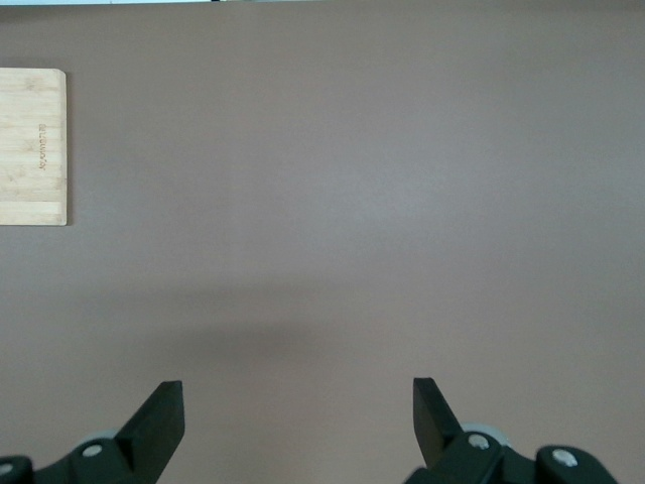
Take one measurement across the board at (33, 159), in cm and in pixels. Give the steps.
Actual span ≈ 23.9 cm
Edges: (33, 69), (33, 224)
Span in the image = 224 - 69 = 155 px
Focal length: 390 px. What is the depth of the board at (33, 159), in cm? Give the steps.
Distance = focal length · actual span / span in the image = 390 · 23.9 / 155 = 60.1 cm
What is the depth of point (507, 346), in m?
0.618
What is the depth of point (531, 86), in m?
0.602
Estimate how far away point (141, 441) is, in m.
0.118
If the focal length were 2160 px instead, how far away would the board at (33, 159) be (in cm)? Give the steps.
Distance = focal length · actual span / span in the image = 2160 · 23.9 / 155 = 333.1 cm
